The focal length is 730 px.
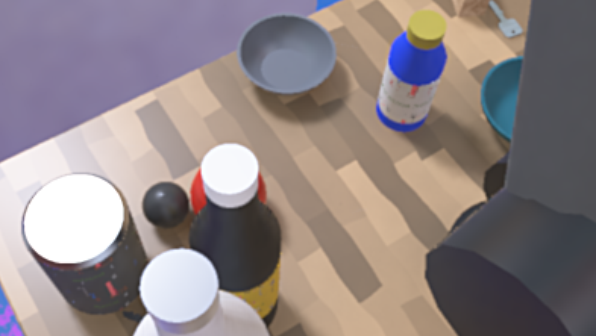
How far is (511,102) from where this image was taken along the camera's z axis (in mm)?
696

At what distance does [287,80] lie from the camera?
2.284 feet

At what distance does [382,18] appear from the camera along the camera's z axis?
74.2 centimetres

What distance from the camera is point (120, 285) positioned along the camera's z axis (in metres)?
0.547

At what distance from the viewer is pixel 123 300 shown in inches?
22.52

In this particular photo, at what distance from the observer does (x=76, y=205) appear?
1.674 feet

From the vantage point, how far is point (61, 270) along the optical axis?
49.3 centimetres

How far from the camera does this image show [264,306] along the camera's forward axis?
529 mm

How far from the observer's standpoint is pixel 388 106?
2.149 ft
